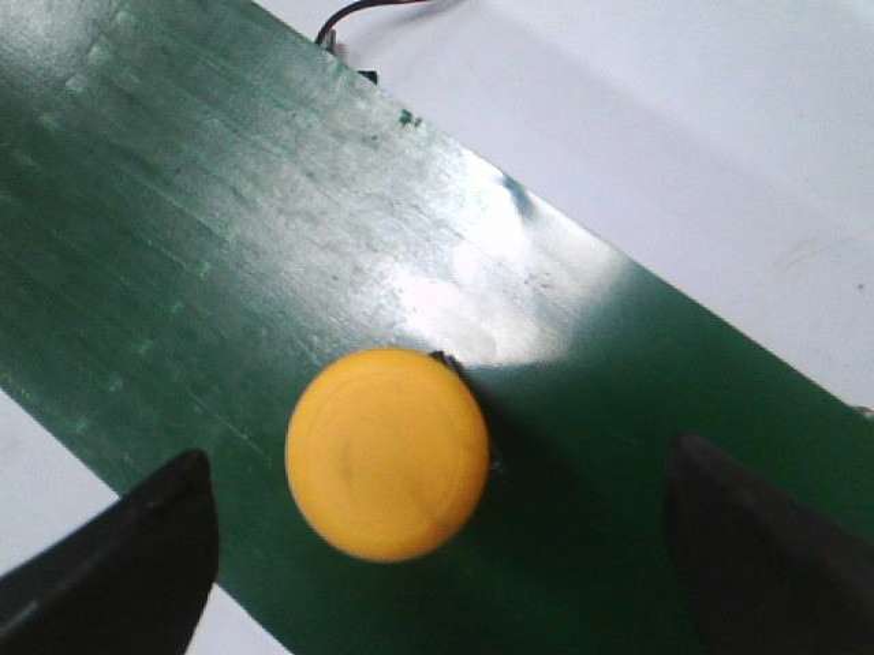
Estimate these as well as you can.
Distance between end-effector fingertips and the yellow button? (Unit: centimeters)

1.6 centimetres.

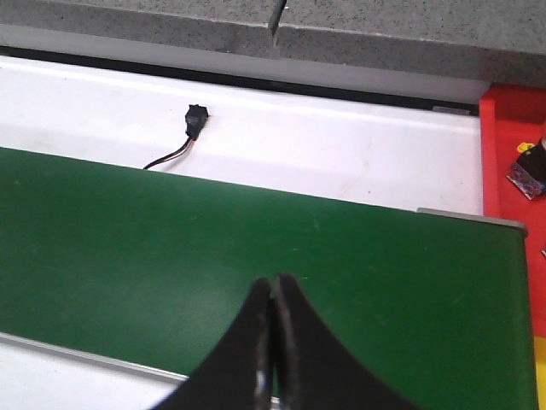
Distance between end-effector fingertips and the red tray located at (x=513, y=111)? (Unit: centimeters)

41.7 centimetres.

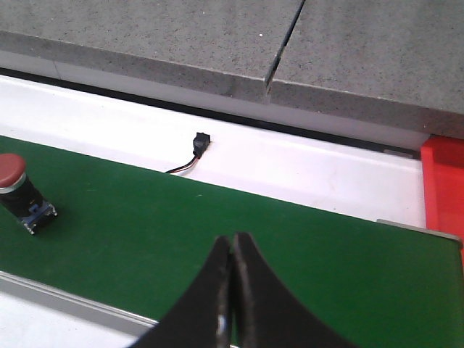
Distance between end-effector fingertips and the red button? (Unit: centimeters)

25.7 centimetres.

